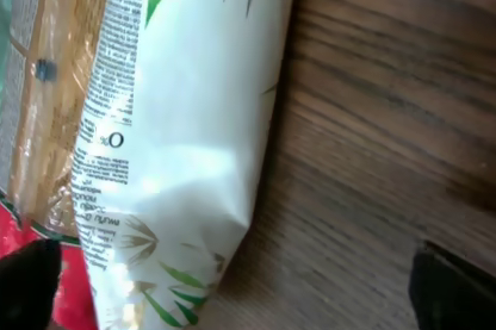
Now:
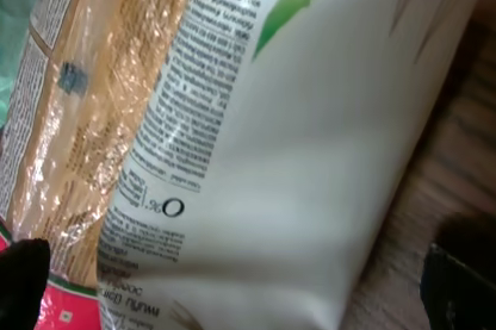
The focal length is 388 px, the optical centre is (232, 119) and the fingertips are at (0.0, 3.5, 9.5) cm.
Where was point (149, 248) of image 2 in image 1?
[106, 175]
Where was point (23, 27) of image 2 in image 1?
[5, 40]
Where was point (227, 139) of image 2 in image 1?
[141, 83]
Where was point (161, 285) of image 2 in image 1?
[118, 201]
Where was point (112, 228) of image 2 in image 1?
[78, 164]
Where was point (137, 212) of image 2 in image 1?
[93, 148]
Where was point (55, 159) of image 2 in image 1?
[40, 135]
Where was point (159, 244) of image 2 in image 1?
[112, 171]
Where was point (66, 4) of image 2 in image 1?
[34, 14]
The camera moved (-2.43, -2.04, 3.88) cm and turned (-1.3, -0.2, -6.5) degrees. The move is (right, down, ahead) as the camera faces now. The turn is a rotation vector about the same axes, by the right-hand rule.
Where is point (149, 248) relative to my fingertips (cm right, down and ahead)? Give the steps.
Match in image 1: (106, 175)
Lens distortion: small
Without the rotation = (106, 175) rotated by (1.3, 0.2, 6.5) degrees = (103, 152)
Parallax in y = 152 − 248 = -96 px
Pixels from centre = 152 − 119 = 33 px
Depth = (focal length × move down − pixels from centre × move ahead) / parallax = (388 × (-2.04) − 33 × 3.88) / (-96) = (-791.52 − 128.04) / (-96) = -919.56 / (-96) = 9.6 cm
Right of the camera = (x − centre x) × depth / focal length = (149 − 232) × 9.6 / 388 = -2.1 cm
Down from the camera = (y − centre y) × depth / focal length = (248 − 119) × 9.6 / 388 = 3.2 cm
From the fingertips = (right, down, depth) − fingertips = (-2.1, 3.2, 9.6) − (0.0, 3.5, 9.5) = (-2.1, -0.3, 0.1) cm
Would closing now pinch that exact spot? maybe
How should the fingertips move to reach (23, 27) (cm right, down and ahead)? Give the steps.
Match in image 1: (5, 40)
Lens distortion: small
Without the rotation = (5, 40) rotated by (1.3, 0.2, 6.5) degrees = (16, 6)
Parallax in y = 6 − 27 = -21 px
Pixels from centre = 6 − 119 = -113 px
Depth = (focal length × move down − pixels from centre × move ahead) / parallax = (388 × (-2.04) − (-113) × 3.88) / (-21) = (-791.52 − (-438.44)) / (-21) = -353.08 / (-21) = 16.8 cm
Right of the camera = (x − centre x) × depth / focal length = (23 − 232) × 16.8 / 388 = -9.0 cm
Down from the camera = (y − centre y) × depth / focal length = (27 − 119) × 16.8 / 388 = -4.0 cm
From the fingertips = (right, down, depth) − fingertips = (-9.0, -4.0, 16.8) − (0.0, 3.5, 9.5) = (-9.0, -7.5, 7.3) cm
Would closing now pinch that exact spot? no
